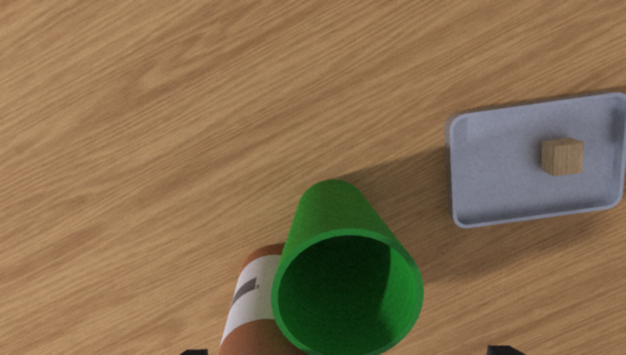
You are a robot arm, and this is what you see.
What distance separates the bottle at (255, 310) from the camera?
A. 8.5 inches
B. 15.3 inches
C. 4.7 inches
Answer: A
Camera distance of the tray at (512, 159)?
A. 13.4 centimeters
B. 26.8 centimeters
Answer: B
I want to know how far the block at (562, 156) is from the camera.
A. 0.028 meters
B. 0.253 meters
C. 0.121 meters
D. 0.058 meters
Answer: B
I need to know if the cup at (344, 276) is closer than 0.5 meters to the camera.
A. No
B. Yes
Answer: B
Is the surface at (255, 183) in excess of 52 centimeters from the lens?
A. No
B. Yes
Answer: A
